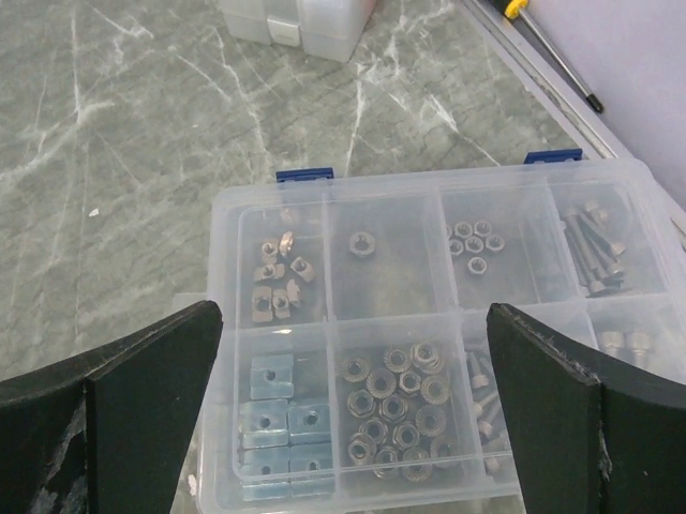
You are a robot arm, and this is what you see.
In the actual world, the spot at (174, 205) is how far from the spot at (120, 457) in centimetres? Use a full sentence. The spot at (174, 205) and the spot at (120, 457) are 19.0 centimetres apart.
Depth estimate for the spot at (107, 141), please. Measure in centimetres. Use a full sentence. Judging by eye, the spot at (107, 141) is 28.3 centimetres from the camera.
I'd like to know the distance between the spot at (207, 110) and the spot at (107, 141). Measure in centimetres. Use a full sentence. Between the spot at (207, 110) and the spot at (107, 141), the distance is 6.1 centimetres.
Depth check: is the spot at (174, 205) in front of the spot at (540, 238) from the camera's point of view? Reply YES or NO. NO
What's the range from the camera to the spot at (207, 110) in centimetres? Use a full sentence. Measured from the camera, the spot at (207, 110) is 28.9 centimetres away.
